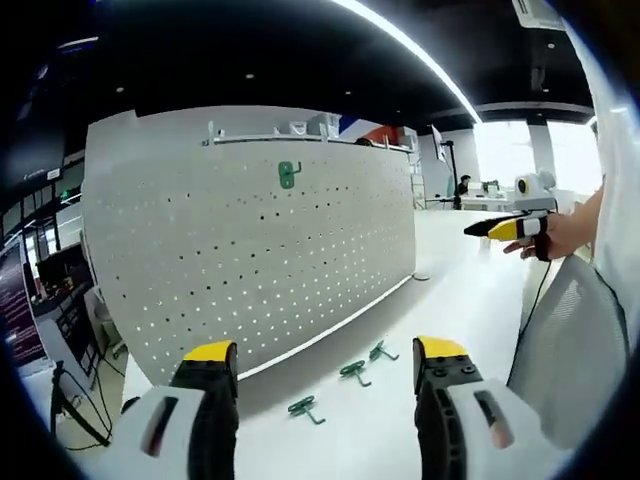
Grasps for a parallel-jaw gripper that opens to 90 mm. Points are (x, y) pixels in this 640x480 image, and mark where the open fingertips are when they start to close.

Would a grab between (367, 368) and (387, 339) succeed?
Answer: No

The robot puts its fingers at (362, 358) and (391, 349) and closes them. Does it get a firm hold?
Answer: No

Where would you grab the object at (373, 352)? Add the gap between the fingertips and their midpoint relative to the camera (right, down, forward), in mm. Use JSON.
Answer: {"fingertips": [[360, 350], [396, 352]], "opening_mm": 65, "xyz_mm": [97, 189, 326]}

